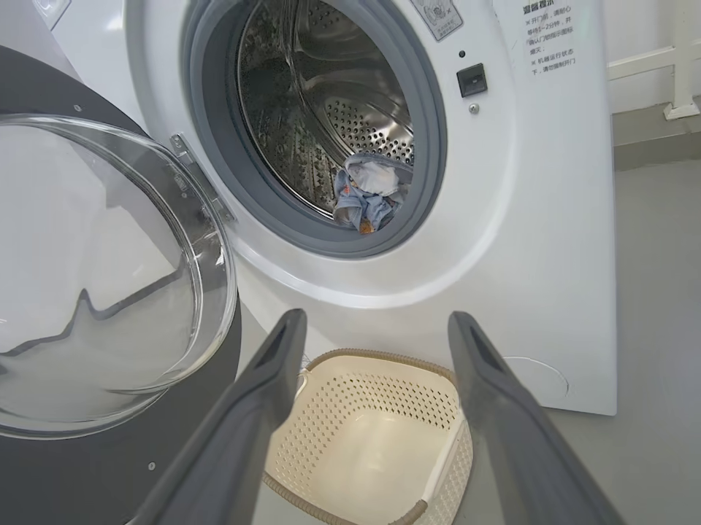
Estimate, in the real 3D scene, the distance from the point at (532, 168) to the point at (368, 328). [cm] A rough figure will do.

32

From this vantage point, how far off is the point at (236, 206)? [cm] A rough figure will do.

51

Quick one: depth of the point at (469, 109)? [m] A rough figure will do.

0.29

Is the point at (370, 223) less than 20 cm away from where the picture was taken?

nope

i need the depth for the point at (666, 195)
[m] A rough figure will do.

0.70

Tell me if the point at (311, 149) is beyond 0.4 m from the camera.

yep

